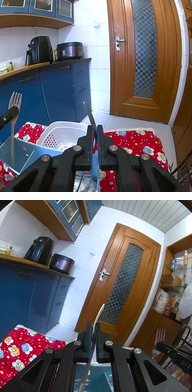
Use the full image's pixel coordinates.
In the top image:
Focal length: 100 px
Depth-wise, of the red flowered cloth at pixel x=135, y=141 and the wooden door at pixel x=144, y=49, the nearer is the red flowered cloth.
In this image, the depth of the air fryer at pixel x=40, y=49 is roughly 773 millimetres.
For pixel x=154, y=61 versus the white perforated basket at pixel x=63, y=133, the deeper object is pixel x=154, y=61.
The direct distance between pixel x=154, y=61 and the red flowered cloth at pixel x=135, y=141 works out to 1023 millimetres.
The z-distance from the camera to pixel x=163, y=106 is 1097 millimetres.
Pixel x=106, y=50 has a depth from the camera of 1175 millimetres.
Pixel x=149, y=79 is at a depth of 1084 millimetres.
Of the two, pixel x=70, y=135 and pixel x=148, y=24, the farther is pixel x=148, y=24.
